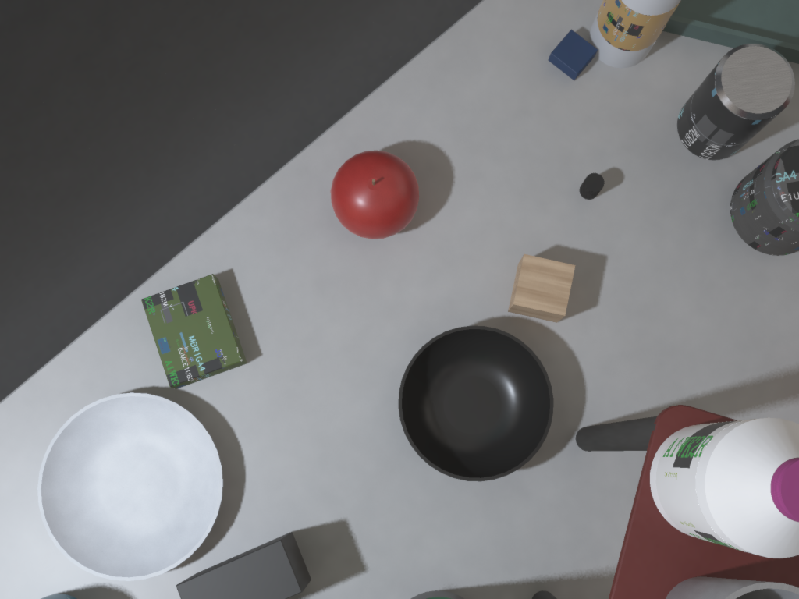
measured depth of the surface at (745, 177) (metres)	0.905
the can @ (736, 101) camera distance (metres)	0.812
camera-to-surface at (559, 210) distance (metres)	0.924
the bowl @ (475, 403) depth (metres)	0.893
